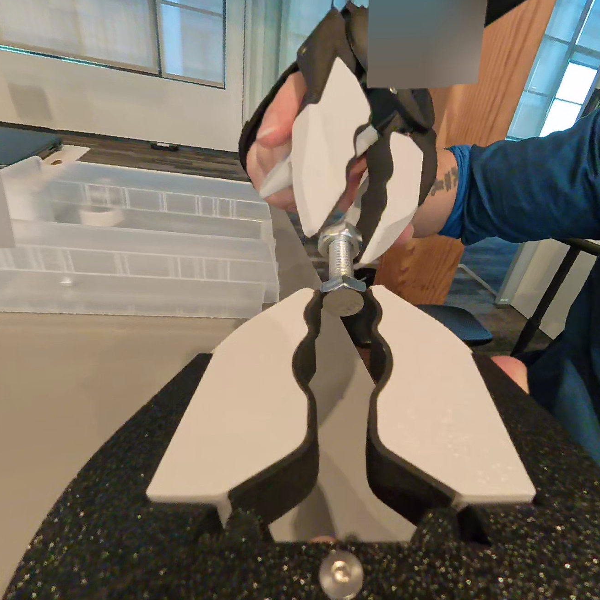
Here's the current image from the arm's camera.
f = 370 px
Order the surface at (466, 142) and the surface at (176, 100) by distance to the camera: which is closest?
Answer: the surface at (466, 142)
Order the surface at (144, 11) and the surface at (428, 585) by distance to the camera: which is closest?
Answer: the surface at (428, 585)
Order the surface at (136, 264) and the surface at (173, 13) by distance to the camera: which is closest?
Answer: the surface at (136, 264)
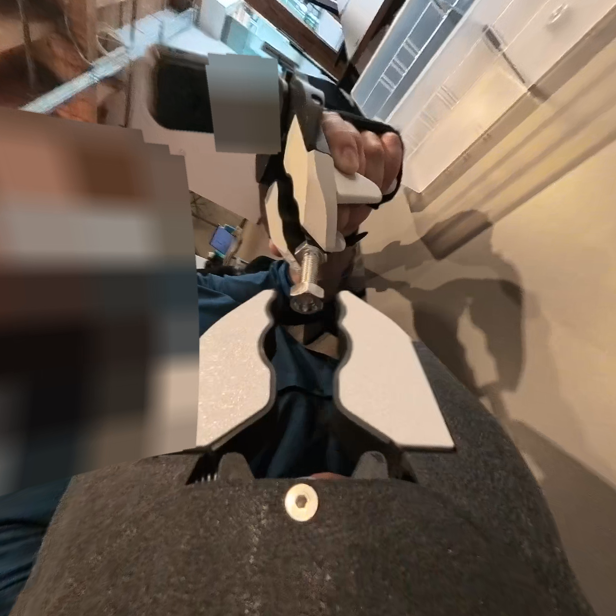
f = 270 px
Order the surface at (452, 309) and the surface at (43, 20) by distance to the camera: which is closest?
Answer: the surface at (452, 309)
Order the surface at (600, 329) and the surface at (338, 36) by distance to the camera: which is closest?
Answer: the surface at (600, 329)
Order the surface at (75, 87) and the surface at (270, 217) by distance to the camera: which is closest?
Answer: the surface at (270, 217)
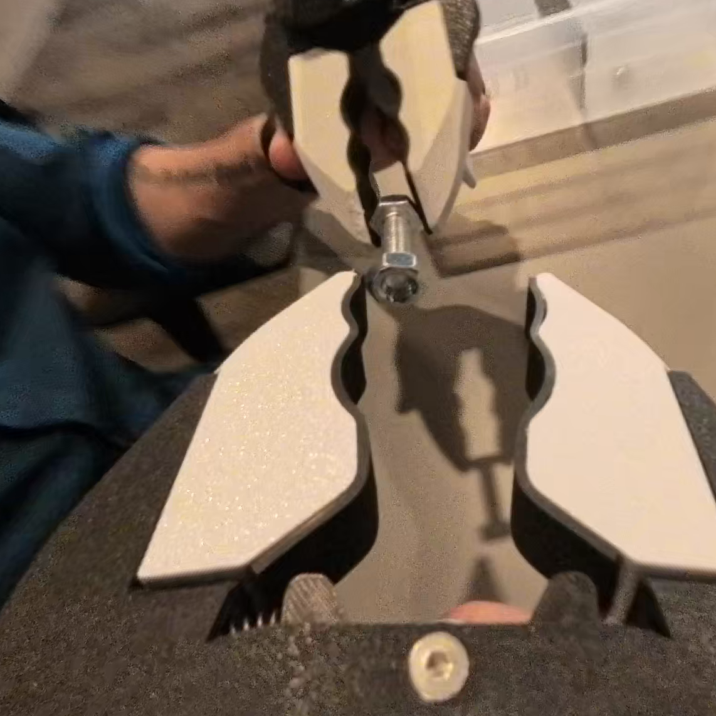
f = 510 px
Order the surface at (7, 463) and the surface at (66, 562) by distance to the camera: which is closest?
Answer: the surface at (66, 562)
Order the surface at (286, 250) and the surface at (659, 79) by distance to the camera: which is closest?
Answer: the surface at (659, 79)
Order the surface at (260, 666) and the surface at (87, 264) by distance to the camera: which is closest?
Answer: the surface at (260, 666)
